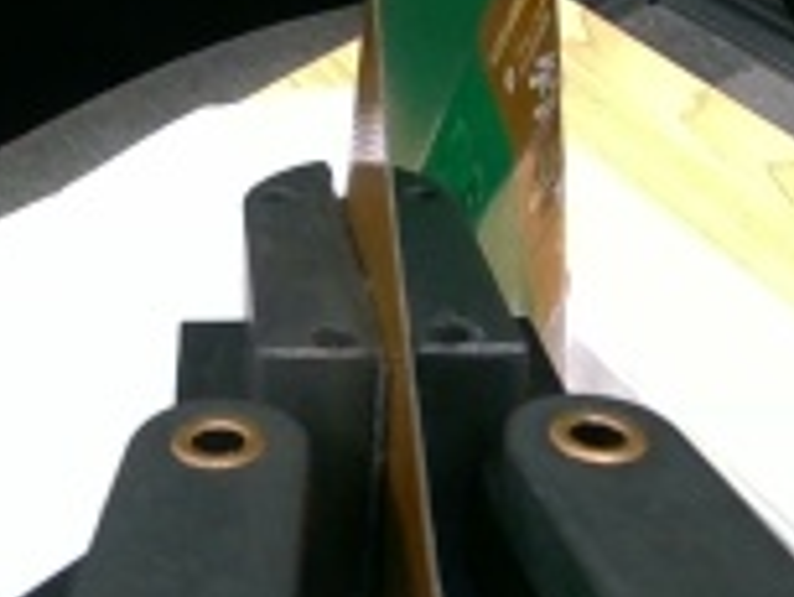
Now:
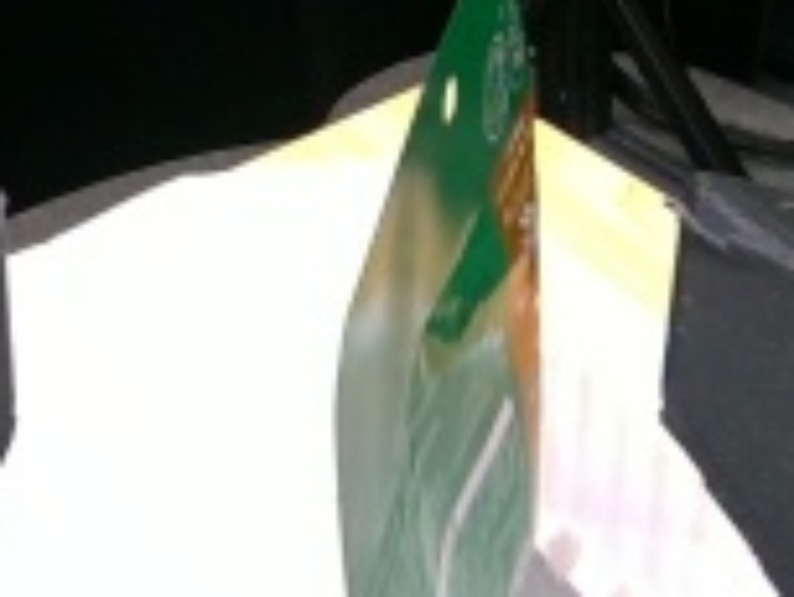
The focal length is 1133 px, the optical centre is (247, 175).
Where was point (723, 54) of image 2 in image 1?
out of view
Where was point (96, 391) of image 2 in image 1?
[105, 375]
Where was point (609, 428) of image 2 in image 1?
hidden
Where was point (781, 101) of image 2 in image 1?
out of view
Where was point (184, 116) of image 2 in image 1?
out of view
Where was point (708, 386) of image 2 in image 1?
on the gripper
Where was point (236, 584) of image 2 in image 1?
out of view
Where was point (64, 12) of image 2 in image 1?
out of view
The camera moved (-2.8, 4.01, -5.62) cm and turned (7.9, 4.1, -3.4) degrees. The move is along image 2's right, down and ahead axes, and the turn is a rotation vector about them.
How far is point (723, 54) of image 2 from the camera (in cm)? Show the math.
In image 1: out of view, so can't triangulate
Estimated depth ≈ 174.8 cm
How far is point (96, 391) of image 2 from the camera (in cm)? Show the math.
In image 1: (105, 375)
Lens distortion: small
With the camera's turn undone = (105, 375) rotated by (-7.9, -4.1, 3.4) degrees = (-2, 533)
Parallax in y = 533 - 391 = 142 px
Pixels from centre = 533 - 175 = 358 px
Depth = (focal length · move down - pixels from centre · move ahead) / parallax = (1133 · 4.01 - 358 · (-5.62)) / 142 = (4543.33 - (-2011.96)) / 142 = 6555.29 / 142 = 46.2 cm
